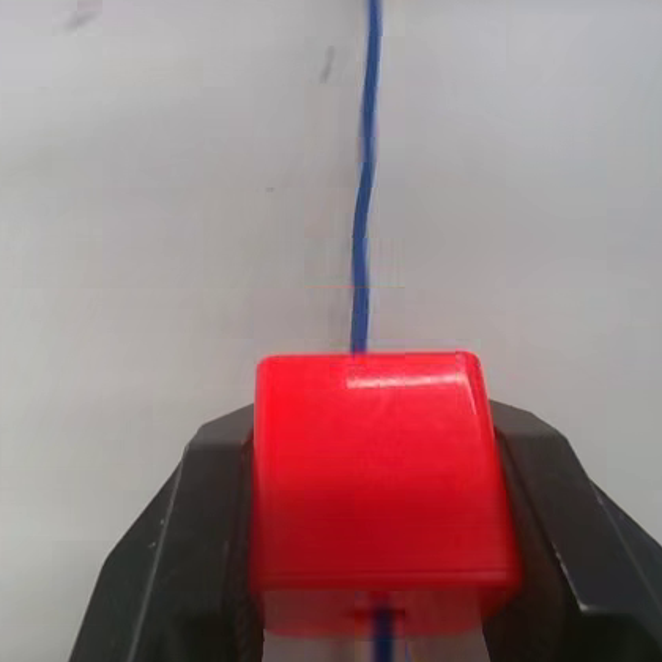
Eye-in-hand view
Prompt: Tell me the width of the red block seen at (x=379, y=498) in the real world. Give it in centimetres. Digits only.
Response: 2.8

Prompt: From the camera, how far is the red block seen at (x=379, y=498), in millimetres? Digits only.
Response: 69

